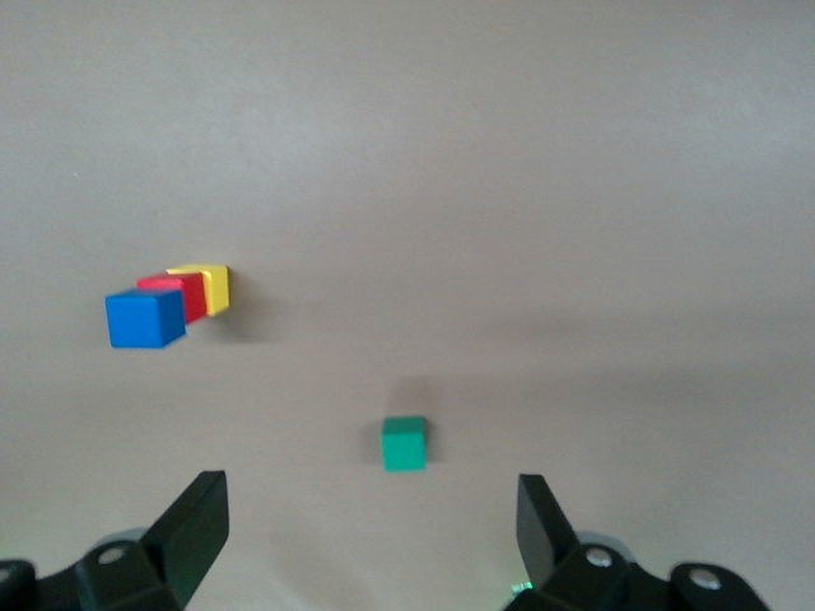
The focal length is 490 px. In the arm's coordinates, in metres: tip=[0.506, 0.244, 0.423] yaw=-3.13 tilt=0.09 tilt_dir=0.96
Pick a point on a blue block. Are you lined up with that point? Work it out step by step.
Blue block: at (145, 318)
Going straight down, the gripper lands at: (417, 288)
Offset right in the picture ≈ -0.242 m
Offset up in the picture ≈ -0.003 m
Picture right, in the arm's axes = (cos(yaw), sin(yaw)) = (cos(-3.13), sin(-3.13)) = (-1.000, -0.012)
Picture up, in the arm's axes = (-sin(yaw), cos(yaw)) = (0.012, -1.000)
Move = offset right × picture right + offset up × picture up = -0.242 × (-1.000, -0.012) + (-0.003) × (0.012, -1.000) = (0.242, 0.006) m
Goal = tip + move = (0.506, 0.244) + (0.242, 0.006) = (0.748, 0.250) m
Distance to move = √(0.242² + 0.006²) = 0.242 m
Lined up (within 0.02 m)? 0.242 ≥ 0.02, so no
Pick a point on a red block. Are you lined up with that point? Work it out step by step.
Red block: at (187, 283)
Going straight down, the gripper lands at: (417, 288)
Offset right in the picture ≈ -0.231 m
Offset up in the picture ≈ 0.021 m
Picture right, in the arm's axes = (cos(yaw), sin(yaw)) = (cos(-3.13), sin(-3.13)) = (-1.000, -0.012)
Picture up, in the arm's axes = (-sin(yaw), cos(yaw)) = (0.012, -1.000)
Move = offset right × picture right + offset up × picture up = -0.231 × (-1.000, -0.012) + 0.021 × (0.012, -1.000) = (0.231, -0.018) m
Goal = tip + move = (0.506, 0.244) + (0.231, -0.018) = (0.737, 0.226) m
Distance to move = √(0.231² + (-0.018)²) = 0.232 m
Lined up (within 0.02 m)? 0.232 ≥ 0.02, so no
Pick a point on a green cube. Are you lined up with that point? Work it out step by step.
Green cube: at (403, 433)
Going straight down, the gripper lands at: (417, 288)
Offset right in the picture ≈ -0.017 m
Offset up in the picture ≈ -0.165 m
Picture right, in the arm's axes = (cos(yaw), sin(yaw)) = (cos(-3.13), sin(-3.13)) = (-1.000, -0.012)
Picture up, in the arm's axes = (-sin(yaw), cos(yaw)) = (0.012, -1.000)
Move = offset right × picture right + offset up × picture up = -0.017 × (-1.000, -0.012) + (-0.165) × (0.012, -1.000) = (0.015, 0.165) m
Goal = tip + move = (0.506, 0.244) + (0.015, 0.165) = (0.521, 0.409) m
Distance to move = √(0.015² + 0.165²) = 0.166 m
Lined up (within 0.02 m)? 0.166 ≥ 0.02, so no
